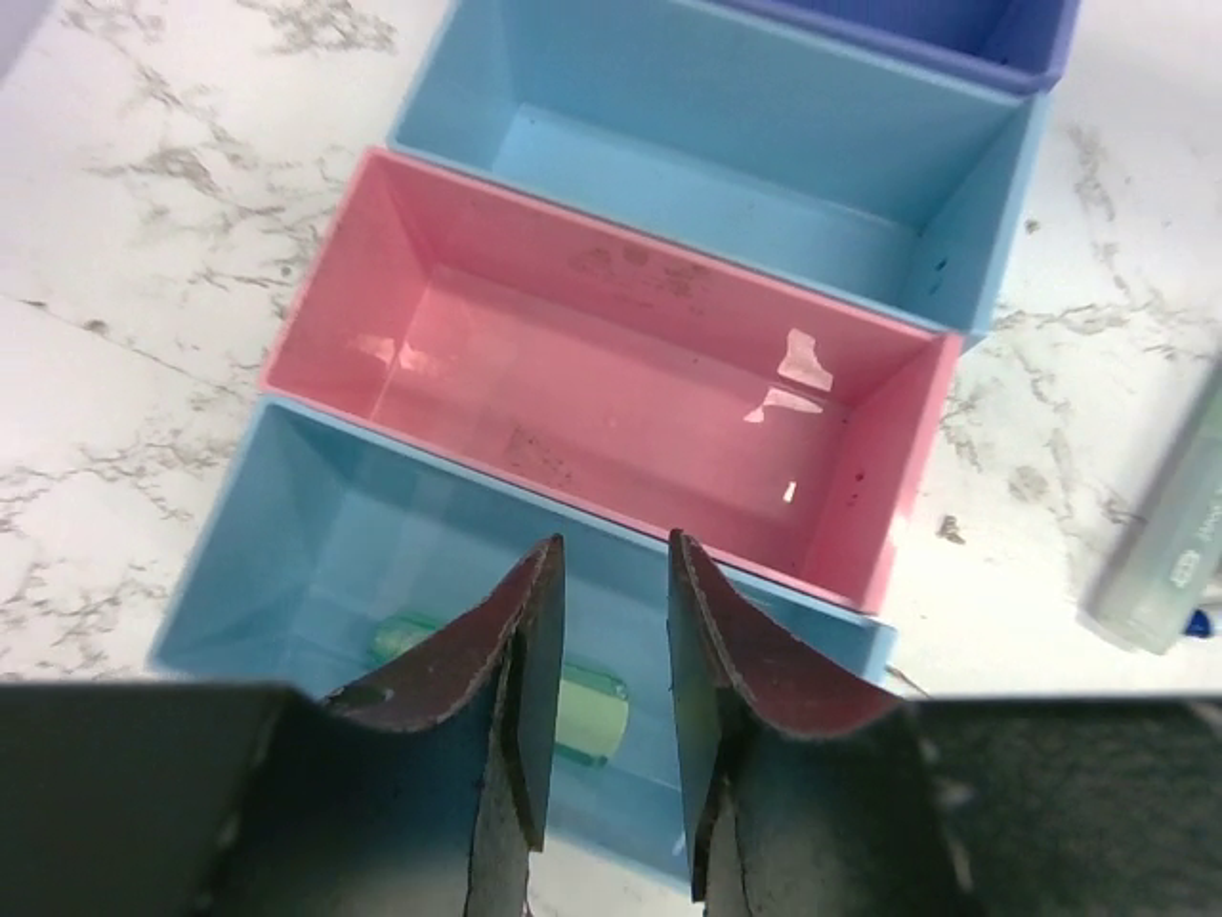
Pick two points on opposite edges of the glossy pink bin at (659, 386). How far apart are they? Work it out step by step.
Physical span ≈ 16.6 cm
Opposite edges: (309, 277), (917, 476)
Span in pixels = √((917 - 309)² + (476 - 277)²) = 640 px
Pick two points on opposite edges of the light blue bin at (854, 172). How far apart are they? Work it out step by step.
Physical span ≈ 16.8 cm
Opposite edges: (432, 55), (1016, 221)
Span in pixels = √((1016 - 432)² + (221 - 55)²) = 607 px
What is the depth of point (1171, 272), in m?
0.269
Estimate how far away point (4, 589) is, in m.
0.257
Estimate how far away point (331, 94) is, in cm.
29.0
